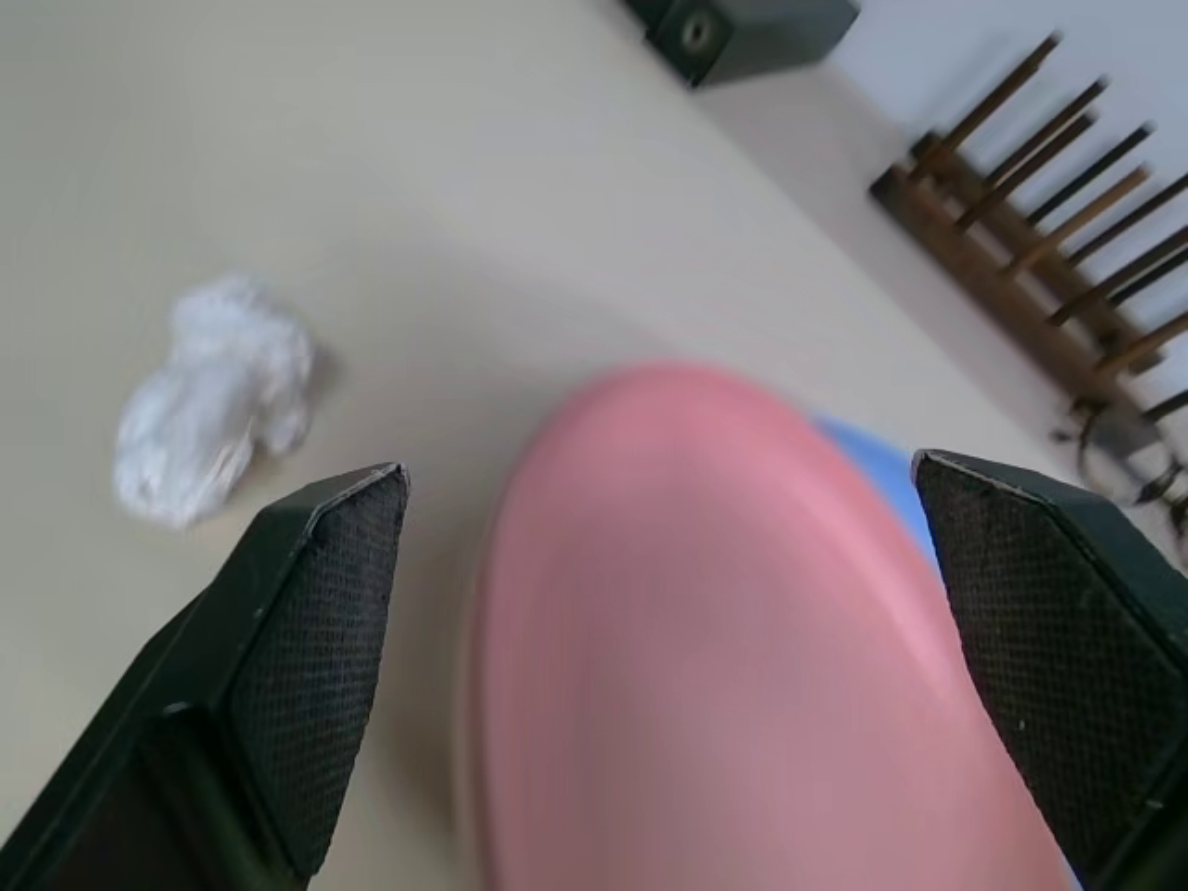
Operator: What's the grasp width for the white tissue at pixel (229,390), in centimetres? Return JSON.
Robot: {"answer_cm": 3.2}
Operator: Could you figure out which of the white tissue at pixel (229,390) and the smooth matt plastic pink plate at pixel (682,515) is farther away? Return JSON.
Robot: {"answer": "smooth matt plastic pink plate"}
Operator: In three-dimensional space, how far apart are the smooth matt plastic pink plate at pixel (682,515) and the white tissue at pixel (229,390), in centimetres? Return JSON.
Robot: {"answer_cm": 12.2}
